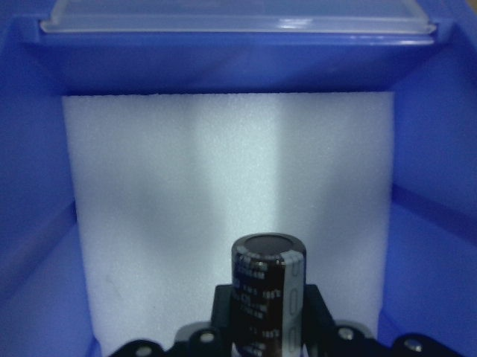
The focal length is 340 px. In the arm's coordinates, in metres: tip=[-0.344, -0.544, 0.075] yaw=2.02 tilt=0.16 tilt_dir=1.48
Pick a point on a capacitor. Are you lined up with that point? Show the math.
Capacitor: pixel (269, 260)
Where the gripper would land: (266, 305)
Error right in the picture ~ -0.004 m
Error up in the picture ~ 0.032 m
Picture right, in the arm's axes = (cos(yaw), sin(yaw)) = (cos(2.02), sin(2.02)) = (-0.434, 0.901)
Picture up, in the arm's axes = (-sin(yaw), cos(yaw)) = (-0.901, -0.434)
Move = error right * picture right + error up * picture up = -0.004 * (-0.434, 0.901) + 0.032 * (-0.901, -0.434) = (-0.027, -0.017) m
New position = tip + move = (-0.344, -0.544) + (-0.027, -0.017) = (-0.371, -0.561) m
Length of the move = sqrt((-0.027)**2 + (-0.017)**2) = 0.032 m
Lined up (within 0.02 m)? 0.032 >= 0.02, so no
